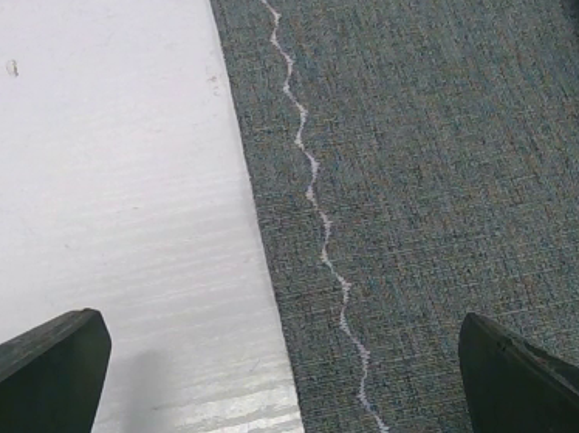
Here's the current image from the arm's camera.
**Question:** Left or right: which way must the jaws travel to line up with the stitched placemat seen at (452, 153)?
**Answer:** Right!

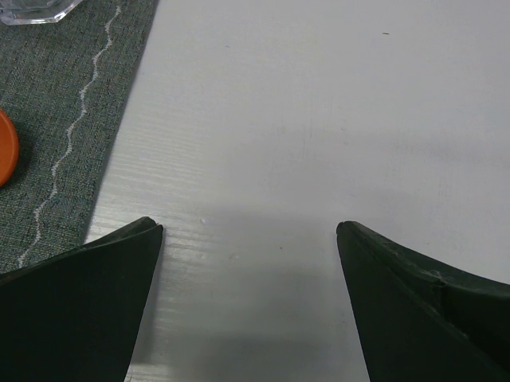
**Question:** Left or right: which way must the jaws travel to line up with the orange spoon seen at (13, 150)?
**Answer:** Left!

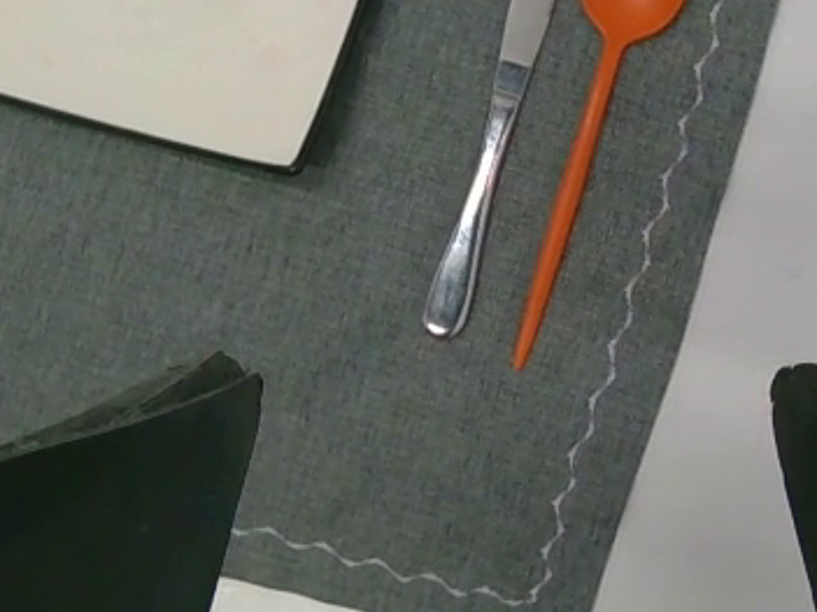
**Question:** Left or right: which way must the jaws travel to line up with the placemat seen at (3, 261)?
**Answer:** Left!

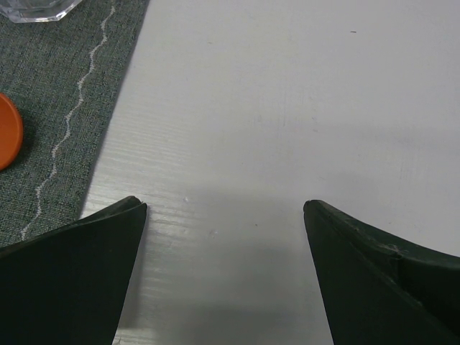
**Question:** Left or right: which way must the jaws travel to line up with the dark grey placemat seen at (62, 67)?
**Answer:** Left!

